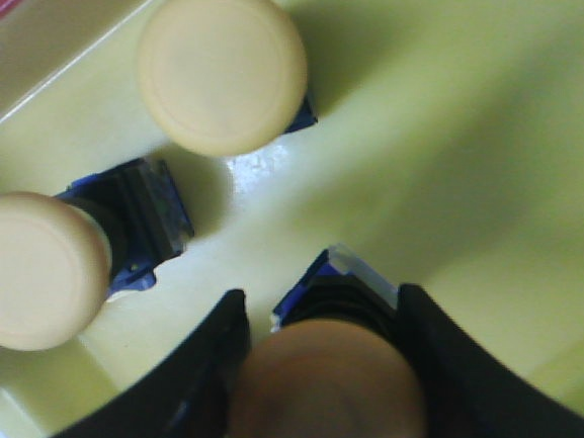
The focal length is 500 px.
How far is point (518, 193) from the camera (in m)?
0.19
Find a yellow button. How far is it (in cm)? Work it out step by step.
Pixel: (221, 66)
Opposite edges: (139, 69), (306, 69)
Apparent size = 306 - 139 = 167 px
Actual size: about 3.8 cm
Distance = focal length * actual size / apparent size = 500 * 3.8 / 167 = 11.4 cm
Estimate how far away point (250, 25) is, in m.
0.11
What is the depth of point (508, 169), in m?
0.19
